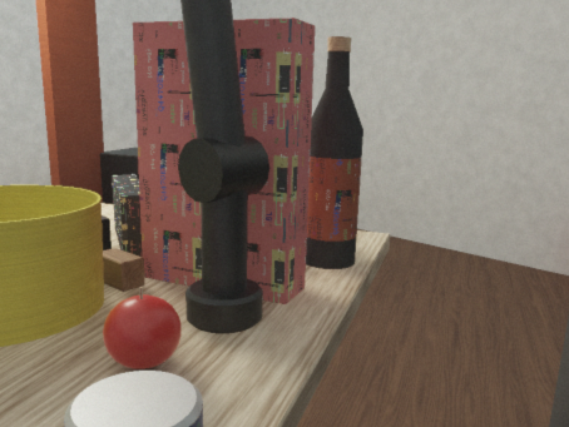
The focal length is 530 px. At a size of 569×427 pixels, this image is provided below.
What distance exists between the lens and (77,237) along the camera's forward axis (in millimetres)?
508

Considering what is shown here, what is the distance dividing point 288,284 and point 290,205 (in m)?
0.091

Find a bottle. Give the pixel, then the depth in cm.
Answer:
(335,167), 68.6 cm

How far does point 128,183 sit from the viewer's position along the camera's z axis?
803 millimetres

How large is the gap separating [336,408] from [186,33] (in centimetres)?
133.2

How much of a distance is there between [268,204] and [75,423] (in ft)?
1.031

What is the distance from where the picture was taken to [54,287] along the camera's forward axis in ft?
1.619

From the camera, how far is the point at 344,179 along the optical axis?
691 millimetres

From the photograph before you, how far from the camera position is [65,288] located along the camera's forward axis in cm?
50.4

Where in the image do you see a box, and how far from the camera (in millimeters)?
(127, 213), 713 millimeters

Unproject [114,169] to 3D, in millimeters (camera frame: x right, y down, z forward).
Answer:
(-596, -153, 1869)

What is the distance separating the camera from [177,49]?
0.583 meters

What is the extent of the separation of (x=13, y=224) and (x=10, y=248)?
0.84 inches

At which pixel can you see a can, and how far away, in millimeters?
(139, 425), 310 millimeters

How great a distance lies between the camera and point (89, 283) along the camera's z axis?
535 mm

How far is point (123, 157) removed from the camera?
6.062 ft

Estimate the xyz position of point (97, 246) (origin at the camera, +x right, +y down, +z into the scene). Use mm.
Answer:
(-194, 34, 547)
